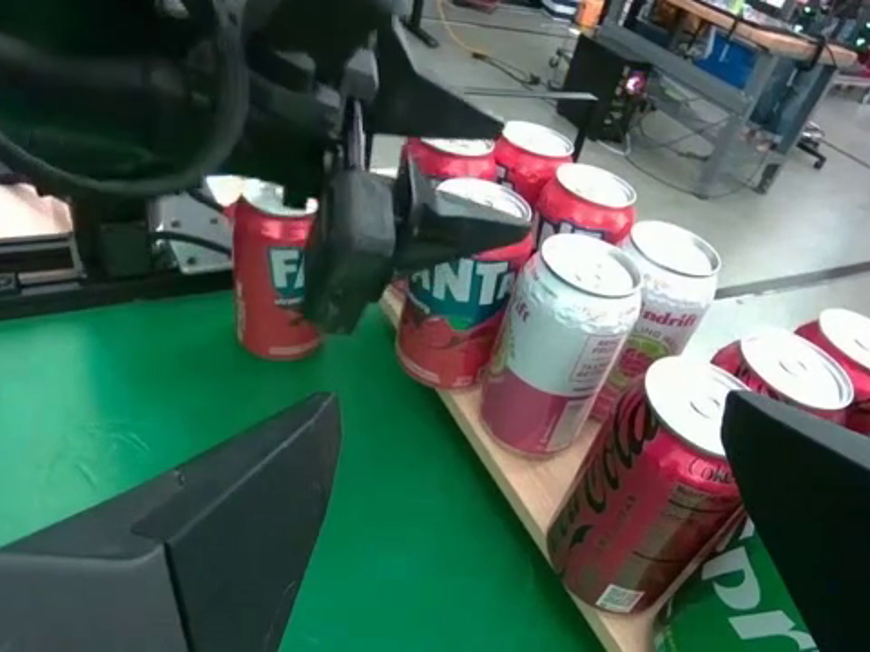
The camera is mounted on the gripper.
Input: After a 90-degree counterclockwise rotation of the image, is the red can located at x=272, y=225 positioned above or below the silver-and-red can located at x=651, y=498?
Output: below
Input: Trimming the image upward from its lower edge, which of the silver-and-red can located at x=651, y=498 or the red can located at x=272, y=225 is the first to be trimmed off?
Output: the silver-and-red can
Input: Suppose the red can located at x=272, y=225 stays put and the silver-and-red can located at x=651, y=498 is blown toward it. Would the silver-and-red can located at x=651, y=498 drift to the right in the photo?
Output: no
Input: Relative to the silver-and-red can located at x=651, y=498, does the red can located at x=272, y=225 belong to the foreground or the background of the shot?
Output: the background
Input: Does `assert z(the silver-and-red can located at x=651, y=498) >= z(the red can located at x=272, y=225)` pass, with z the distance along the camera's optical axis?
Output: no
